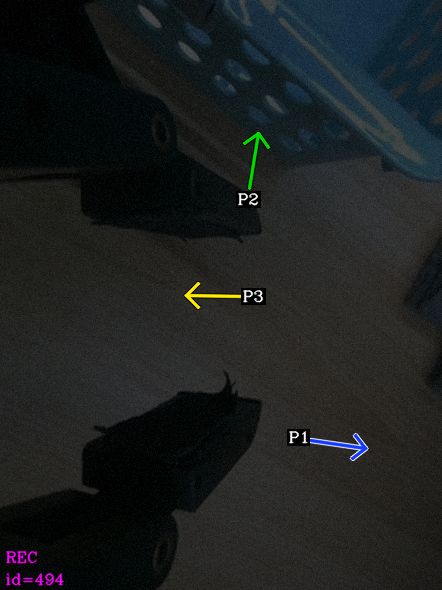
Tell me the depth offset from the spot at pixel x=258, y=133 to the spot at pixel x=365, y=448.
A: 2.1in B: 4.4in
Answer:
A
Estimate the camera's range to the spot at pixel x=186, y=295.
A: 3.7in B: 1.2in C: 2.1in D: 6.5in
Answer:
D
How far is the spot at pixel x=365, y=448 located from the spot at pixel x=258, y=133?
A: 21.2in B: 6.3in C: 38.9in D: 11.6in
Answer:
B
